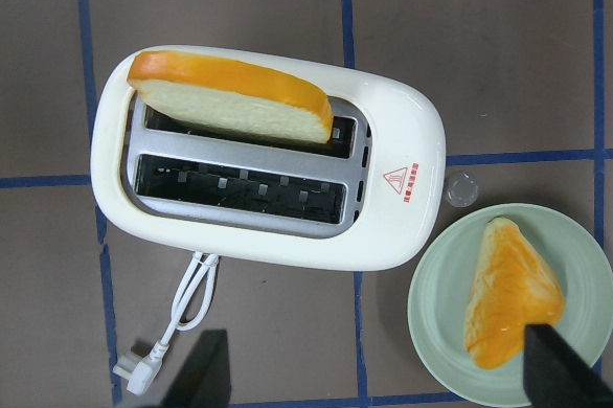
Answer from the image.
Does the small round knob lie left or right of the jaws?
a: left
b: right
b
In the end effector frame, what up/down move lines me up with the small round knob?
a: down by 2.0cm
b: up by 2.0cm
b
